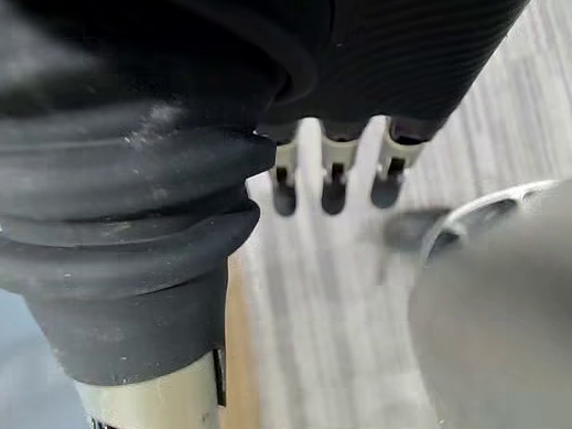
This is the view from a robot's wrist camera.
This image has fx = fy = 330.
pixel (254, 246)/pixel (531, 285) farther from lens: pixel (254, 246)
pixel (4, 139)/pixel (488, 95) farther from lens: pixel (488, 95)
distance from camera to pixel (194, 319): 62 mm
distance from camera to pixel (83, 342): 57 mm
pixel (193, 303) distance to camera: 61 mm
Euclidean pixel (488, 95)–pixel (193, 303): 621 mm
